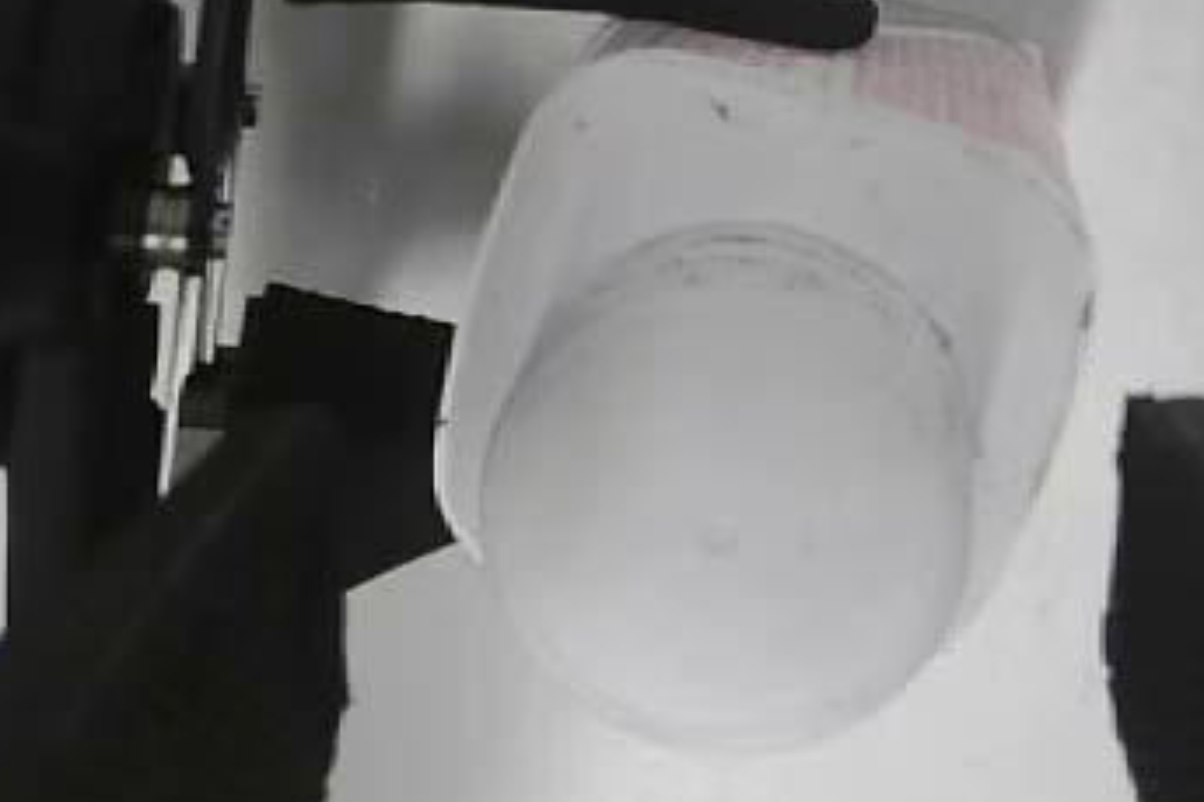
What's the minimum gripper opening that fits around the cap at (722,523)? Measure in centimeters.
I'd put it at 3.8 cm.

